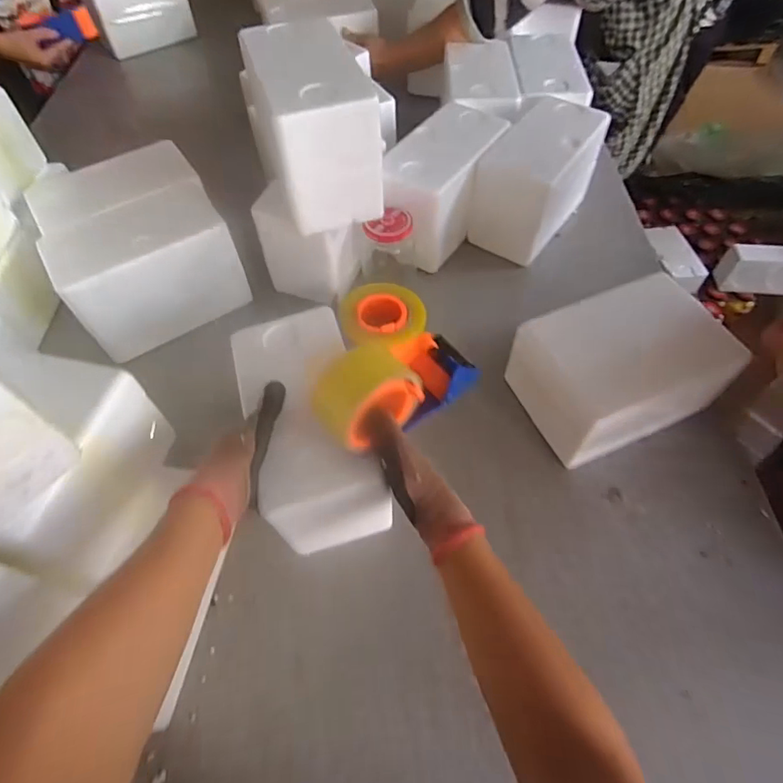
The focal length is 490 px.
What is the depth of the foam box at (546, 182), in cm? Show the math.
Edge pixels: (567, 102), (498, 256)
Actual size: about 27.5 cm
Apparent size = sqrt((567 - 498)^2 + (256 - 102)^2) = 169 px
Distance = focal length * actual size / apparent size = 490 * 27.5 / 169 = 79.7 cm
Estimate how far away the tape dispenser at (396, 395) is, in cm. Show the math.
Edge pixels: (321, 423), (453, 346)
Actual size: about 13.9 cm
Apparent size = sqrt((453 - 321)^2 + (423 - 346)^2) = 153 px
Distance = focal length * actual size / apparent size = 490 * 13.9 / 153 = 44.5 cm
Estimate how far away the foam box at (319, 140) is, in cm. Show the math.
Edge pixels: (300, 20), (343, 227)
Actual size: about 26.9 cm
Apparent size = sqrt((343 - 300)^2 + (227 - 20)^2) = 211 px
Distance = focal length * actual size / apparent size = 490 * 26.9 / 211 = 62.5 cm
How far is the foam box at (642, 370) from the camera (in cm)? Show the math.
Edge pixels: (526, 412), (720, 322)
Actual size: about 26.1 cm
Apparent size = sqrt((720 - 526)^2 + (412 - 322)^2) = 214 px
Distance = focal length * actual size / apparent size = 490 * 26.1 / 214 = 59.8 cm
